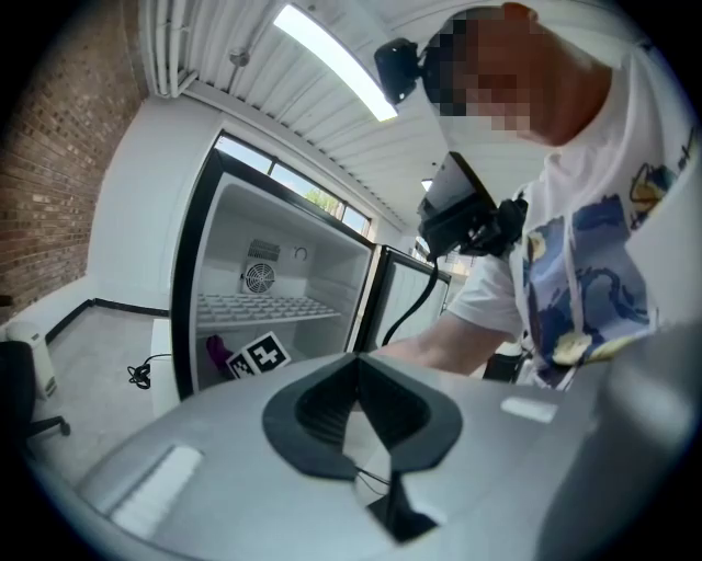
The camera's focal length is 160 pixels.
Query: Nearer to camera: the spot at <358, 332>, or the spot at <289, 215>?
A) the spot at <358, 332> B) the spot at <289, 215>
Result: B
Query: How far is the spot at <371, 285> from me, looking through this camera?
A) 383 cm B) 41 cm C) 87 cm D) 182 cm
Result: B
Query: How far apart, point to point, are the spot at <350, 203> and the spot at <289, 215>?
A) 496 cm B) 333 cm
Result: B
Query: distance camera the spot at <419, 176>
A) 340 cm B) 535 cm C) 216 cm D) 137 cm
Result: C
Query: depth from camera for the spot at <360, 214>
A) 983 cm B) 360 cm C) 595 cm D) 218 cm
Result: B
